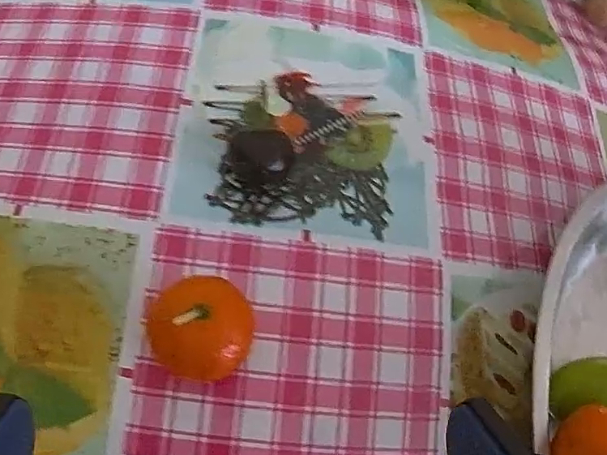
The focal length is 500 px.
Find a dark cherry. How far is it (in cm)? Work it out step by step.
Location: (261, 158)
Opposite edges: (227, 158), (294, 158)
Size in the image = 294 - 227 = 67 px
Physical size ~ 2.7 cm
Distance from the camera = focal length * physical size / size in the image = 500 * 2.7 / 67 = 20.1 cm
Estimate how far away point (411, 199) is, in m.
0.212
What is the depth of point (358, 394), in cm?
18.1
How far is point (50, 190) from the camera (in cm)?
20.0
